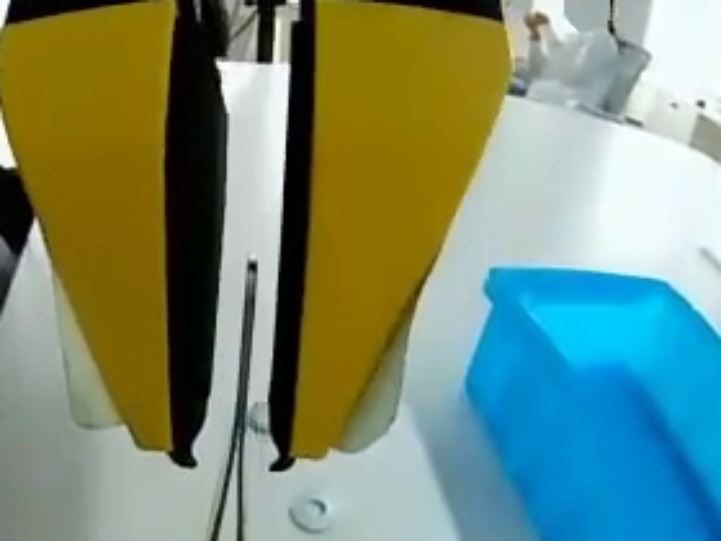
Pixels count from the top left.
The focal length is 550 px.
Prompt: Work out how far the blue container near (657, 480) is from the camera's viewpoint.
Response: About 20.2 cm.

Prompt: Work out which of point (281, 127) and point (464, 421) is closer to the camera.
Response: Point (464, 421).

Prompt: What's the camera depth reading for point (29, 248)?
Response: About 25.8 cm.

